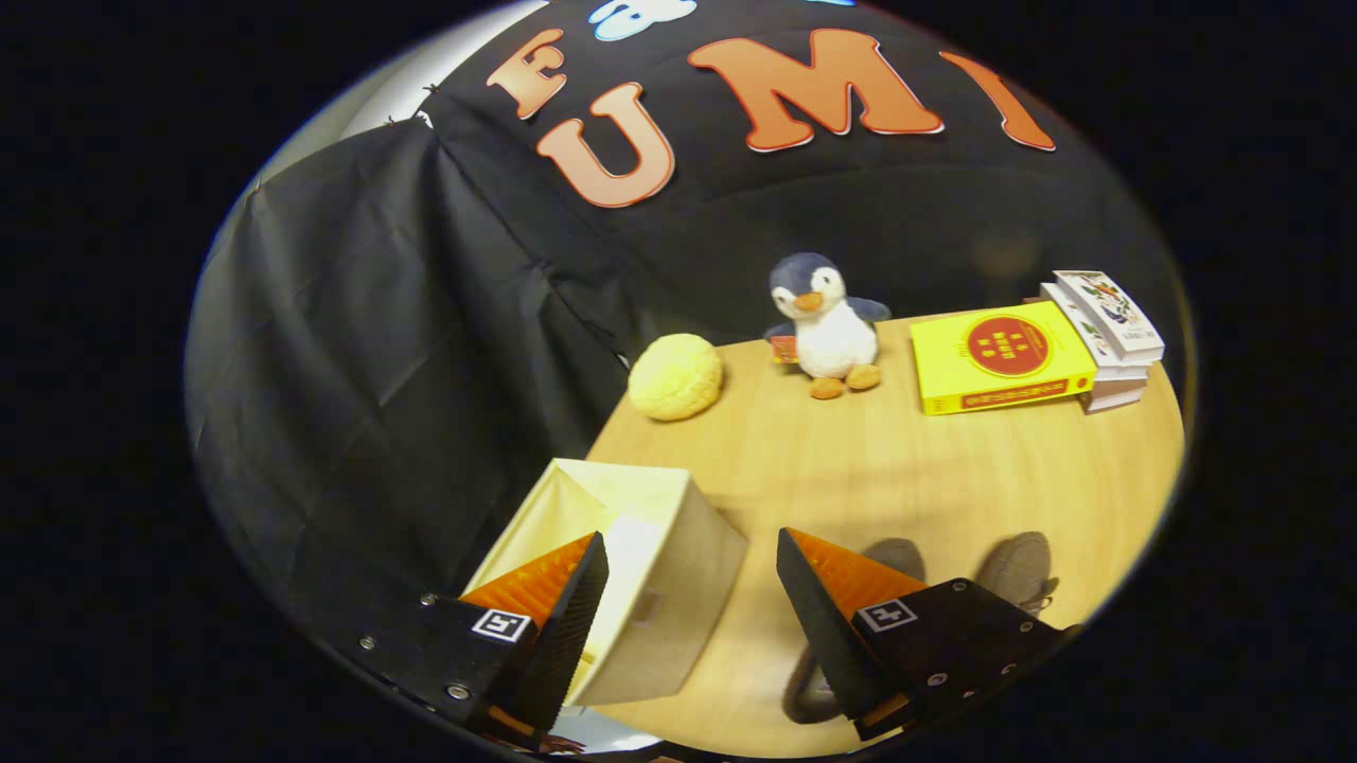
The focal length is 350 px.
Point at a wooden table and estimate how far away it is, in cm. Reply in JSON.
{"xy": [849, 466], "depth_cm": 38.7}
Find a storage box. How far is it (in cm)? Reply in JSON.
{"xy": [647, 572], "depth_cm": 21.2}
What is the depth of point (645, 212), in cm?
63.7
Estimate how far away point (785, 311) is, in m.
0.462
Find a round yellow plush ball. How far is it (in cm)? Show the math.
Position in the image: (675, 376)
Endpoints: (632, 369), (720, 387)
Size in pixels = √((720 - 632)² + (387 - 369)²) = 90 px
Physical size ≈ 14.6 cm
Distance = focal length × physical size / size in pixels = 350 × 14.6 / 90 = 56.8 cm
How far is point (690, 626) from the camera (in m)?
0.248
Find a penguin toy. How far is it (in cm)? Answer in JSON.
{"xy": [830, 327], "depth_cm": 44.3}
